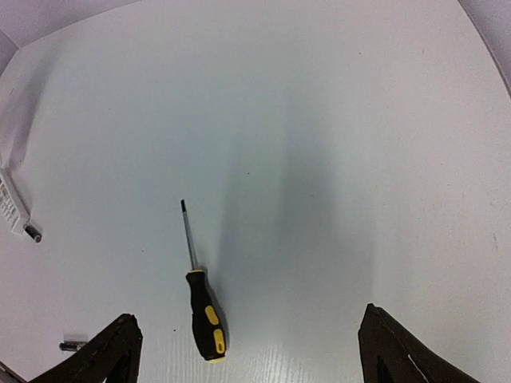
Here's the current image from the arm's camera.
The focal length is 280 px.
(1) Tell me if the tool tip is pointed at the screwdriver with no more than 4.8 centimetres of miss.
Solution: Nope.
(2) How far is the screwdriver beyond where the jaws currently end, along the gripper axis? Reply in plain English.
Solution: In the gripper's forward direction, the gap from the tips to the screwdriver measures 7.8 centimetres.
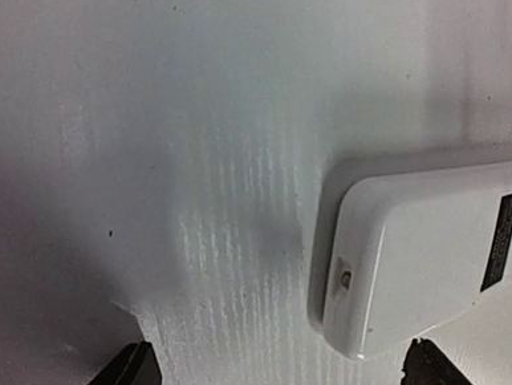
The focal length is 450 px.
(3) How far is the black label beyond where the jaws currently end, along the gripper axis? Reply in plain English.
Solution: In the gripper's forward direction, the gap from the tips to the black label measures 6.2 centimetres.
